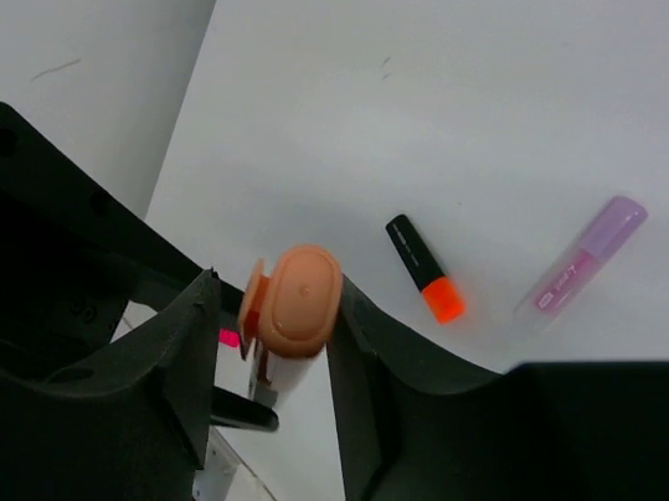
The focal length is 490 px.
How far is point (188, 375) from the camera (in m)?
0.092
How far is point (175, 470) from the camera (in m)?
0.082
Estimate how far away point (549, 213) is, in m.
0.379
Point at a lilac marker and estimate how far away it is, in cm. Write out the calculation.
Location: (623, 215)
Opposite edges: (527, 322), (635, 202)
Apparent size = √((635 − 527)² + (322 − 202)²) = 161 px
Physical size ≈ 11.6 cm
Depth = focal length × physical size / apparent size = 490 × 11.6 / 161 = 35.3 cm
